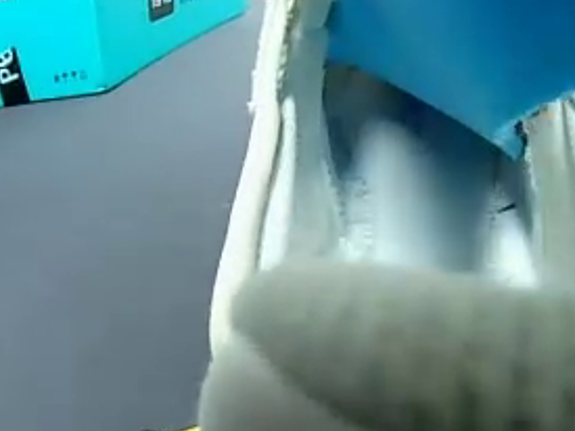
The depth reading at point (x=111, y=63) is 16.6 inches.
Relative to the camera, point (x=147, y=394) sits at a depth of 5.8 inches.
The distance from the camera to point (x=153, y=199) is 9.8 inches.
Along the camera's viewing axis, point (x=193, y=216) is 9.1 inches out.
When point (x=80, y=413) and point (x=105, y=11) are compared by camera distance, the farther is point (x=105, y=11).
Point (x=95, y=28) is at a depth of 15.1 inches.
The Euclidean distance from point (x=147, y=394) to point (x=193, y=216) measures 4.1 inches.
